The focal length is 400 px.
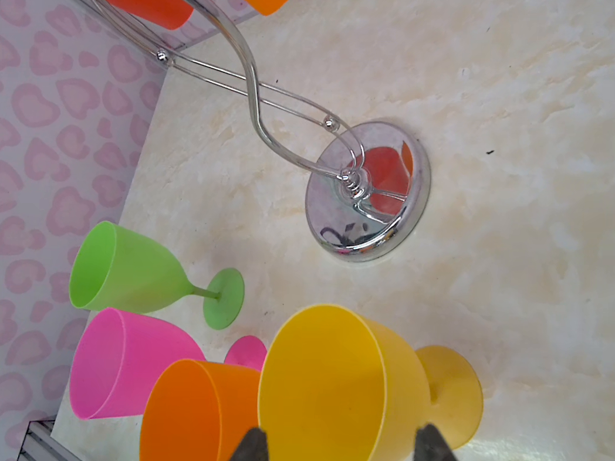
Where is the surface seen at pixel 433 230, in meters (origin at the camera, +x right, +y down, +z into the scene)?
(0.120, 0.001, 0.363)

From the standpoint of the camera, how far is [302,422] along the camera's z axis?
23.1cm

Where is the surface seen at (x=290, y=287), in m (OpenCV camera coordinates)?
(-0.017, 0.061, 0.455)

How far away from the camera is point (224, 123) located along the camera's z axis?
25.50 inches

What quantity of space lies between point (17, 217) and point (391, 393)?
2.548ft

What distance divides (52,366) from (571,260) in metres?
0.85

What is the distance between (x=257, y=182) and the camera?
549 mm

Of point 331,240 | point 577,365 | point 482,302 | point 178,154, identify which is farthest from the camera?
point 178,154

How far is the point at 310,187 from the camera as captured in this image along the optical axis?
0.46 meters

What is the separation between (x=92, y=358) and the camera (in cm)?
36.8

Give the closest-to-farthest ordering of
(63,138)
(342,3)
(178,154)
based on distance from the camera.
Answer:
(342,3) < (178,154) < (63,138)

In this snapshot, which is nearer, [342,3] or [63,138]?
[342,3]

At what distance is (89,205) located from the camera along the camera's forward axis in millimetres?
814

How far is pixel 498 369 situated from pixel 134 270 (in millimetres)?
333

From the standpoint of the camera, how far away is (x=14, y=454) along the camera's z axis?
726 mm

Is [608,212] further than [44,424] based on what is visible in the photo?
No

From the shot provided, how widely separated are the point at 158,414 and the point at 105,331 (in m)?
0.12

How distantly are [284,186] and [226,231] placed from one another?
110 mm

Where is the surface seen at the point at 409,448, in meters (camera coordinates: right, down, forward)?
(0.051, 0.100, 0.191)

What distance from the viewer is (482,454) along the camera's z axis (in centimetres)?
28.6

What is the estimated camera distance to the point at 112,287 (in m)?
0.38

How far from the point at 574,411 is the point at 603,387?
2.4cm

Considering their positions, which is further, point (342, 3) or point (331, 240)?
point (342, 3)
